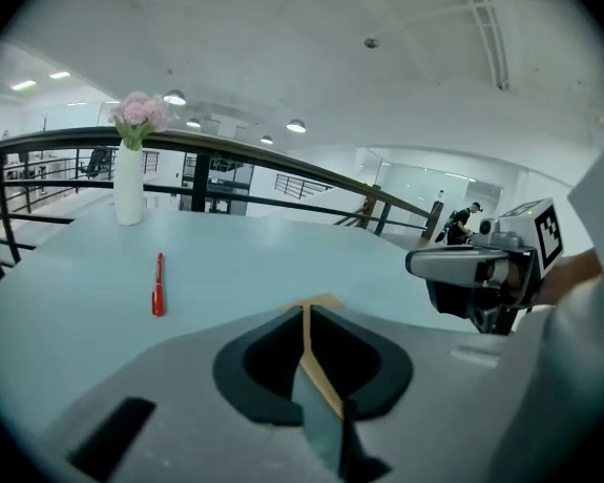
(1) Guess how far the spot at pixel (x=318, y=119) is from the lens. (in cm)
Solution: That's 424.1cm.
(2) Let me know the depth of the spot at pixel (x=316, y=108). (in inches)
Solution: Looks like 146.0in.
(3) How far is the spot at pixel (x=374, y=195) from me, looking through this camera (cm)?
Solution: I'd estimate 111.3cm.
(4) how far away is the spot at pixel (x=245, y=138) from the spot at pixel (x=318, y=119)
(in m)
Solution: Around 3.101m.
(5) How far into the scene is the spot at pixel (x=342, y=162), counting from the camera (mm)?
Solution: Approximately 4268mm.
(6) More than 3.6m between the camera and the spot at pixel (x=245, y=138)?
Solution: yes
